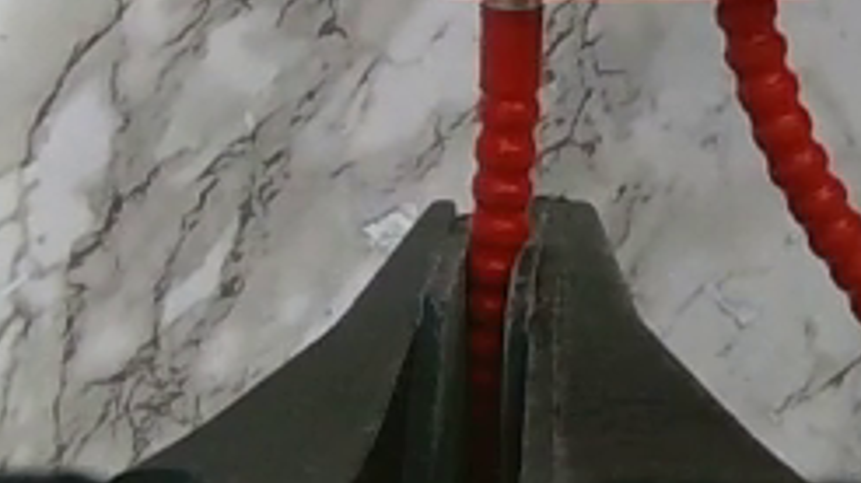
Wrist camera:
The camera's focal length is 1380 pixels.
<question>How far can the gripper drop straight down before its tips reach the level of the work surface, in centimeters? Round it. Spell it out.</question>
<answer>eleven centimetres</answer>
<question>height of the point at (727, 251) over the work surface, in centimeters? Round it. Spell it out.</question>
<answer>zero centimetres</answer>
